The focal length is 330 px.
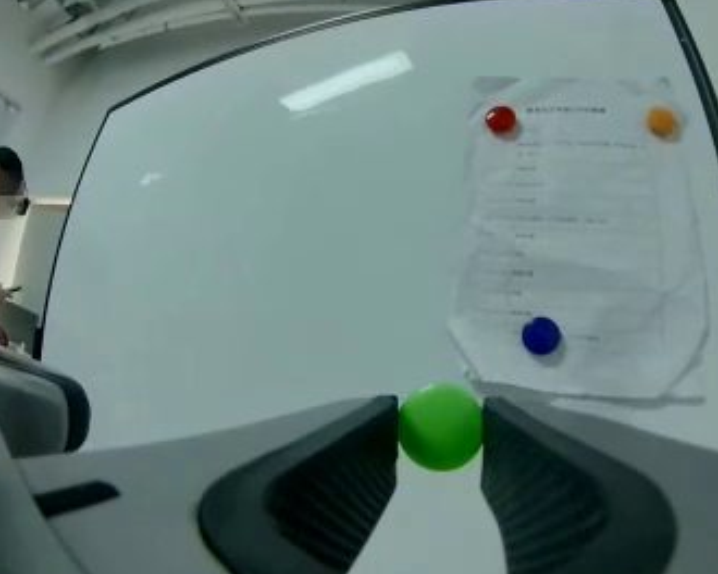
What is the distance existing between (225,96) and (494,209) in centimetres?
46.7

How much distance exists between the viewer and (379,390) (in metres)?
0.282

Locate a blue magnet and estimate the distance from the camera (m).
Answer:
(538, 338), 0.222 m

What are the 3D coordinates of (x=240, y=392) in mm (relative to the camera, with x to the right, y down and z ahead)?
(-127, 112, 351)

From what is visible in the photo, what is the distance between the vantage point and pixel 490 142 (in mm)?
271

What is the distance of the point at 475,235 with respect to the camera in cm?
26.4

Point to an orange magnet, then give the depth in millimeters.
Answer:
(662, 120), 191 millimeters

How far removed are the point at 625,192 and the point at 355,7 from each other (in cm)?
179.7

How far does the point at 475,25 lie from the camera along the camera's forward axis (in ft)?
0.986

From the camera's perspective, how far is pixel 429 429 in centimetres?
11.1

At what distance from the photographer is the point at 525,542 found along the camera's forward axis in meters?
0.076

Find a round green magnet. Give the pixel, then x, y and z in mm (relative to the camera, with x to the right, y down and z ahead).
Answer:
(440,425), at (27, 49, 111)

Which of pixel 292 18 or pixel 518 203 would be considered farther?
pixel 292 18

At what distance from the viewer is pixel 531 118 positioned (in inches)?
10.05

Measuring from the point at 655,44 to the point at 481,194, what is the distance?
272mm

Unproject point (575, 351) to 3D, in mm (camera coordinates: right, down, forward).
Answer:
(161, 54, 215)

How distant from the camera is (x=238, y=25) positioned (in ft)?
5.295

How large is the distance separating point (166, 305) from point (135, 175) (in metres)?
0.301

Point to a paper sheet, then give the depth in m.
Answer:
(584, 251), 0.221 m

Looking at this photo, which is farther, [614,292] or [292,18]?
[292,18]

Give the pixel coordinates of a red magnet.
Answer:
(501, 120)

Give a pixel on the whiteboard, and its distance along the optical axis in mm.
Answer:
(296,259), 344 mm

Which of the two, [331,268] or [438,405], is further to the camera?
[331,268]
